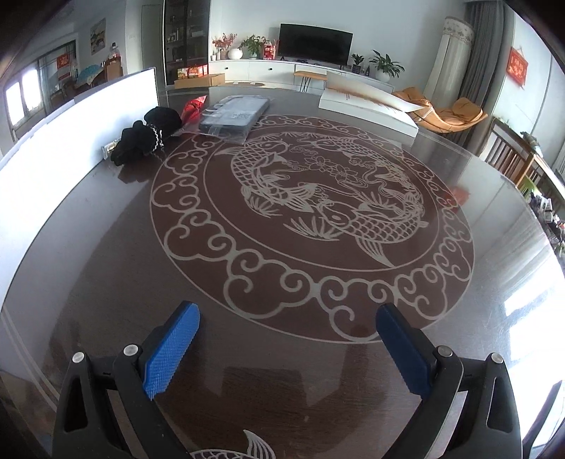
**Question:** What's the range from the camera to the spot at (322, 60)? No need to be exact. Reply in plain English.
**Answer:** 1949 millimetres or so.

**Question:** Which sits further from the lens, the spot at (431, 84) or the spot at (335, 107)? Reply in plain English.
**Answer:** The spot at (431, 84) is farther.

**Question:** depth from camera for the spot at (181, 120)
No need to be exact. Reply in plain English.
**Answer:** About 236 millimetres from the camera.

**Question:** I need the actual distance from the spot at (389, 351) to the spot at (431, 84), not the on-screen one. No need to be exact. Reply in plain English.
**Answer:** That's roughly 2900 millimetres.

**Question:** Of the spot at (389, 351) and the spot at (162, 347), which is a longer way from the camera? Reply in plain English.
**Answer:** The spot at (389, 351) is farther.

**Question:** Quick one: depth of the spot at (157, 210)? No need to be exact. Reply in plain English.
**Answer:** Roughly 160 millimetres from the viewpoint.

